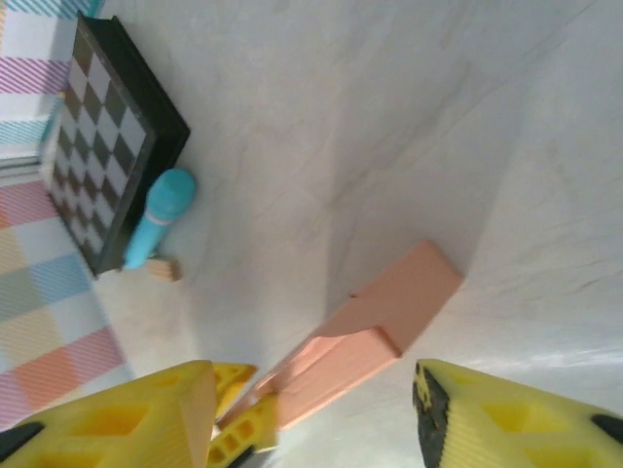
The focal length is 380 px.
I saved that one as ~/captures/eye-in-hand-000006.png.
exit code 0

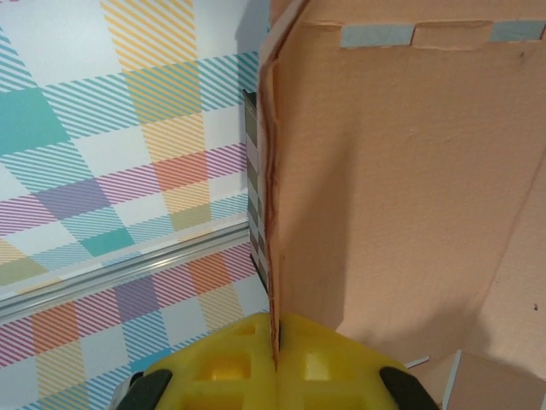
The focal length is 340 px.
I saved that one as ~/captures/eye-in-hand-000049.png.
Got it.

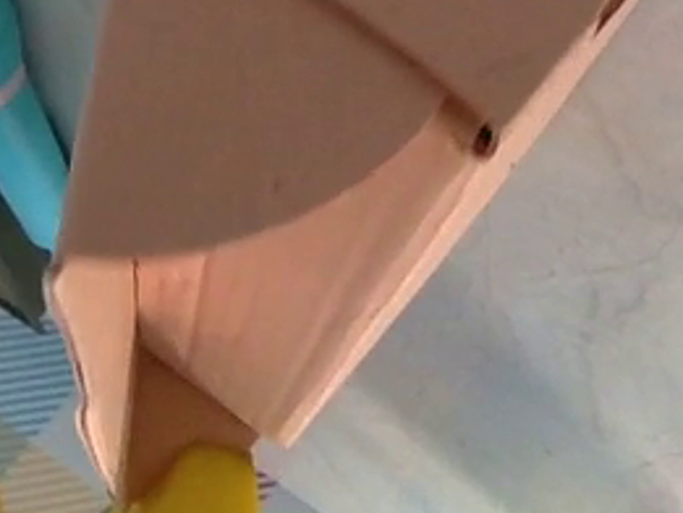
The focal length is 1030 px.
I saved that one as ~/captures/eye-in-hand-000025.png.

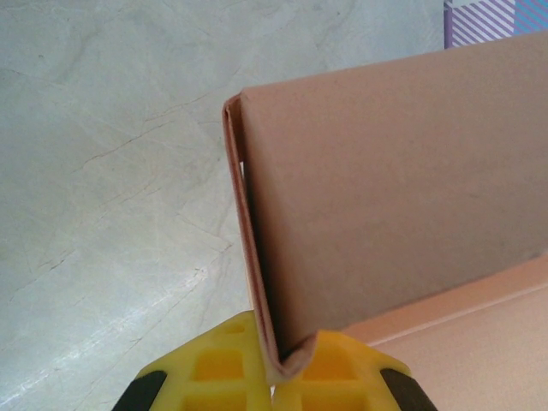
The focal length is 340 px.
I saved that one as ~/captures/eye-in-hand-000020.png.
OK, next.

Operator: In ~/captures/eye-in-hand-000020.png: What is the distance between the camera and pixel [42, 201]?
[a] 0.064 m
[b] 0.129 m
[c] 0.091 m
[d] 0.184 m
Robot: d
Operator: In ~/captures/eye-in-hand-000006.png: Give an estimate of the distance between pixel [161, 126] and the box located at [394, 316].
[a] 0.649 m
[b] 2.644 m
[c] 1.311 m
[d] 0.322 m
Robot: d
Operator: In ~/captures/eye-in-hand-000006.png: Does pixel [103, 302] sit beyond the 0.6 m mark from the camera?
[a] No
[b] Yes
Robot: b
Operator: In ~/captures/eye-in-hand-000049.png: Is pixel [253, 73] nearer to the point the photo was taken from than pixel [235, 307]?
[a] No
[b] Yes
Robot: b
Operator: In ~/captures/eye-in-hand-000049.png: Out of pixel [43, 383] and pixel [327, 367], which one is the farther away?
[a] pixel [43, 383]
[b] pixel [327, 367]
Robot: a
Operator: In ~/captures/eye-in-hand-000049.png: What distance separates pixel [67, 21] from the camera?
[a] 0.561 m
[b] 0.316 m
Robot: b
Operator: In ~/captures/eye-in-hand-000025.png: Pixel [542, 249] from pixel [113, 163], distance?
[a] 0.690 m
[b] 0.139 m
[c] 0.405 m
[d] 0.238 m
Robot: d
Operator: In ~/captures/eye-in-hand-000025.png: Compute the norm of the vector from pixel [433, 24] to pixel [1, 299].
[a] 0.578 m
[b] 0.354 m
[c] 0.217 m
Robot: a
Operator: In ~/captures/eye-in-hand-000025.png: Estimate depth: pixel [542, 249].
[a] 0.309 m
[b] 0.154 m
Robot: a
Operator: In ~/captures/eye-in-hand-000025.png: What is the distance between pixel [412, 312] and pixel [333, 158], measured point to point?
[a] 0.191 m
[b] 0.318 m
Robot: b
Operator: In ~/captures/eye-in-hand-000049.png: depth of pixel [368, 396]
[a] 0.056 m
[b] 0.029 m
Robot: a
